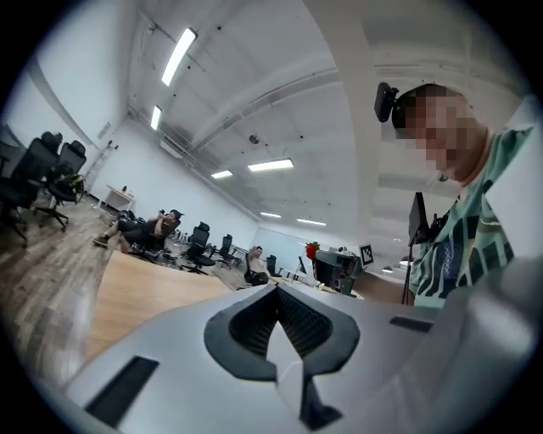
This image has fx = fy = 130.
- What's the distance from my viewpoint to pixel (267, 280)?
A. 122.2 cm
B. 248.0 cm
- B
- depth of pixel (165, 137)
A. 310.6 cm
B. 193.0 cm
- A
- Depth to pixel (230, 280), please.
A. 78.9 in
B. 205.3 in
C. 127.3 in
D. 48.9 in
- C
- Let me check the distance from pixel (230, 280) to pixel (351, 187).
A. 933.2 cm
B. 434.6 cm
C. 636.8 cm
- B
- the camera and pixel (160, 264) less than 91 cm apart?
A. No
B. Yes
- A
